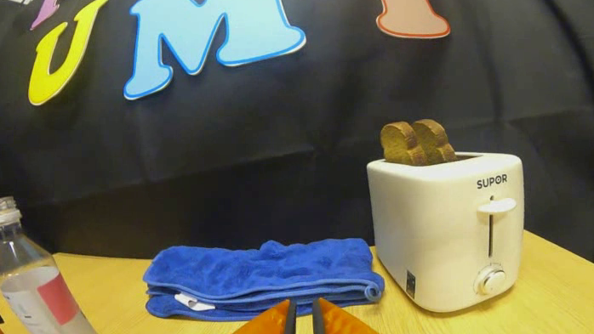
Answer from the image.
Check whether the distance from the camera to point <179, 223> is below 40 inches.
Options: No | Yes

Yes

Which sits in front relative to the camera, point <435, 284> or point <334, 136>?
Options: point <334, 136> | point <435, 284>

point <435, 284>

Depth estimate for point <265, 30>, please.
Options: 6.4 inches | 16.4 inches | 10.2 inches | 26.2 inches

16.4 inches

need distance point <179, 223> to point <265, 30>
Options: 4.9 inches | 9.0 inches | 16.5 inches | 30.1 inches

16.5 inches

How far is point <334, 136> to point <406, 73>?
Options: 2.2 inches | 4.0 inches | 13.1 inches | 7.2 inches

7.2 inches

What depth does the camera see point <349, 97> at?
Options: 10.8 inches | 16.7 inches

16.7 inches

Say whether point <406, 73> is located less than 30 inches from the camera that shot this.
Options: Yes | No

Yes

